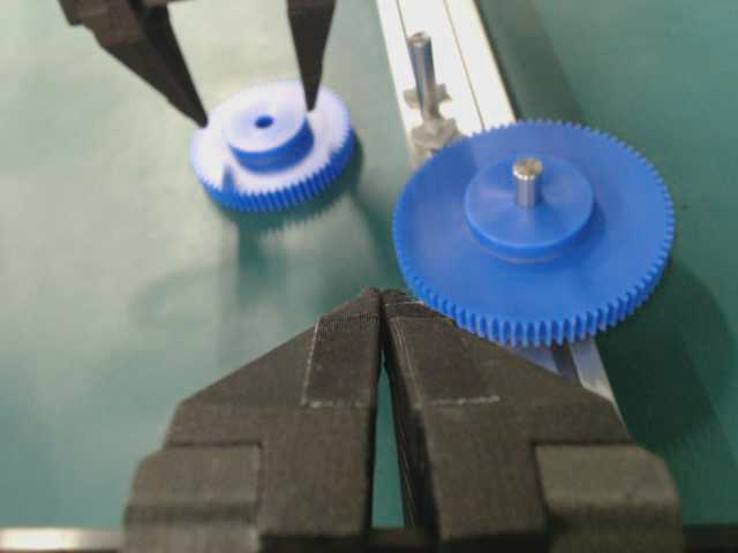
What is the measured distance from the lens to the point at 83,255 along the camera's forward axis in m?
0.490

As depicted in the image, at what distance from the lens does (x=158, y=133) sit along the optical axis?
1.814 feet

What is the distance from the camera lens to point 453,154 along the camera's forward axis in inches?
15.51

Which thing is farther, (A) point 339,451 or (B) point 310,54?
(B) point 310,54

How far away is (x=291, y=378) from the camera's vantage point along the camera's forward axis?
0.102 m

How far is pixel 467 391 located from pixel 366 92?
1.513ft

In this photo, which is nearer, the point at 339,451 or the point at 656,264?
the point at 339,451

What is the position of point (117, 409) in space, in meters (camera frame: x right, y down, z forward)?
(-0.135, 0.067, 0.410)

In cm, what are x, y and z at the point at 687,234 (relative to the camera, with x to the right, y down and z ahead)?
(17.5, -2.9, 40.6)

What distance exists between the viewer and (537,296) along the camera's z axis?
1.082 ft

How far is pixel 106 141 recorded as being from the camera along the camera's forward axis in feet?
1.836

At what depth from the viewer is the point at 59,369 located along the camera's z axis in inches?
17.12

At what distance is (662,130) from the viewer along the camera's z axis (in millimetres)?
455

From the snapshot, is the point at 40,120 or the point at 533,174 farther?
the point at 40,120

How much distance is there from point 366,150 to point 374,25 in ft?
0.457

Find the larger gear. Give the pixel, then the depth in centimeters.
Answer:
(533,230), 33.8 centimeters

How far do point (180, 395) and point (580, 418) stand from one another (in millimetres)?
345

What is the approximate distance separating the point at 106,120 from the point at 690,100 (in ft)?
1.365

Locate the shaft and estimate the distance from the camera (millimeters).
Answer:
[423, 68], 422 millimeters
